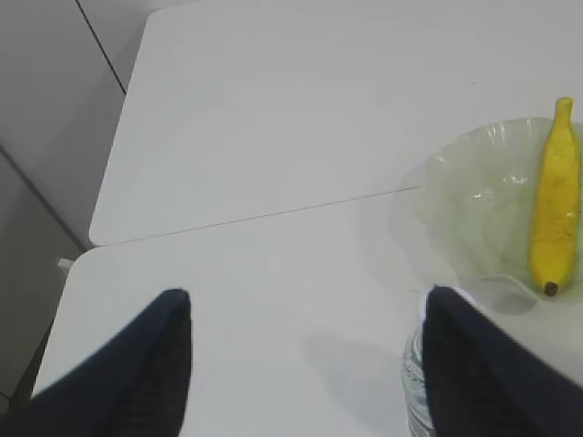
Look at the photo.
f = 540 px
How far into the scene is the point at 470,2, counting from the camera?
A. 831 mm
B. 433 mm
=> A
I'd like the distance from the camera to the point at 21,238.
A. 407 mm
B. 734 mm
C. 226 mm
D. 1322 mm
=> D
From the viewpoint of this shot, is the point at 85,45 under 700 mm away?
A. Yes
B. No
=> B
